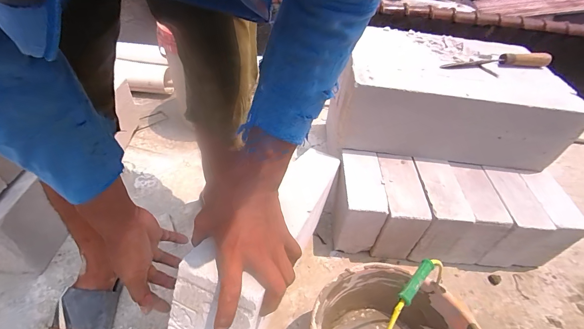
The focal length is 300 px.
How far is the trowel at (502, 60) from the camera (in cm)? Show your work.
Edges: (440, 65), (550, 63)
Physical size ≈ 30.8 cm
Size in the image = √((550 - 440)² + (65 - 63)²) = 110 px
Distance from the camera = focal length · physical size / size in the image = 300 · 30.8 / 110 = 84.0 cm
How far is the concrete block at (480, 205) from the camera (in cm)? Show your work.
Edges: (473, 165), (473, 263)
Physical size ≈ 27.9 cm
Size in the image = 263 - 165 = 98 px
Distance from the camera = focal length · physical size / size in the image = 300 · 27.9 / 98 = 85.4 cm
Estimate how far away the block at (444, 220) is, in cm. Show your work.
Edges: (447, 162), (440, 260)
Physical size ≈ 27.1 cm
Size in the image = √((447 - 440)² + (260 - 162)²) = 98 px
Distance from the camera = focal length · physical size / size in the image = 300 · 27.1 / 98 = 83.0 cm
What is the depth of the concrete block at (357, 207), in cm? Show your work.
Edges: (367, 151), (355, 253)
Physical size ≈ 28.9 cm
Size in the image = √((367 - 355)² + (253 - 151)²) = 103 px
Distance from the camera = focal length · physical size / size in the image = 300 · 28.9 / 103 = 84.2 cm
